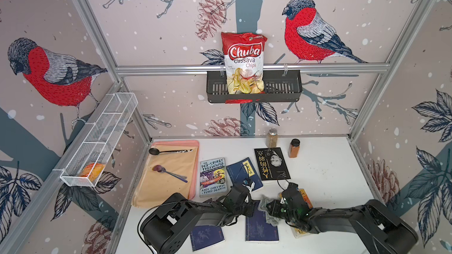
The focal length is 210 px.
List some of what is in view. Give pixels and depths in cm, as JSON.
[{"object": "black Chinese paperback book", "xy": [272, 165], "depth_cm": 108.5}, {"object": "upper navy thread-bound book", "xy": [238, 171], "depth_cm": 107.7}, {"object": "left lower navy book", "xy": [202, 237], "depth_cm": 86.3}, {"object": "purple spoon", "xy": [158, 168], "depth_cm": 109.1}, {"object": "black spoon", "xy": [153, 151], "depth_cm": 115.1}, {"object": "grey treehouse paperback book", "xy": [212, 172], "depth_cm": 104.7}]
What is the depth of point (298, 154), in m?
1.14
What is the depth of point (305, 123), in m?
1.23
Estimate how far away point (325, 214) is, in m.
0.63
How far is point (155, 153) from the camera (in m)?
1.15
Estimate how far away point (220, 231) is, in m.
0.86
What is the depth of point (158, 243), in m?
0.48
